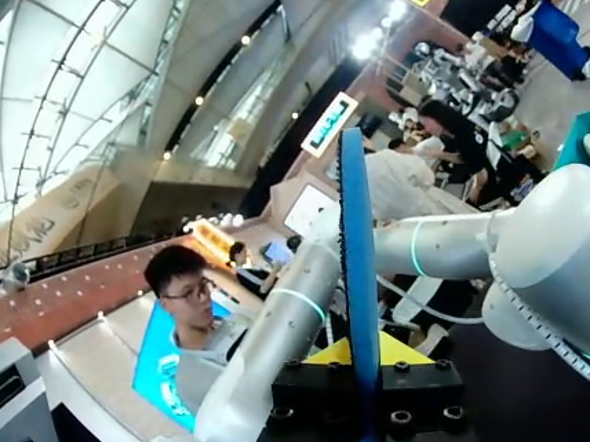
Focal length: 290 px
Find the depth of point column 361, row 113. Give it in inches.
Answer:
261.2in.
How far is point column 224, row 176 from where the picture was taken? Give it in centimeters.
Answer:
717.2cm.
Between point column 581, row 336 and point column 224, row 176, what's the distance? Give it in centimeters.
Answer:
744.1cm.
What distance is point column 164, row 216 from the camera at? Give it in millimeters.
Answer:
6043mm.
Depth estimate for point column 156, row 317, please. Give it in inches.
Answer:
55.4in.
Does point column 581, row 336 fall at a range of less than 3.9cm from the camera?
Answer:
No.
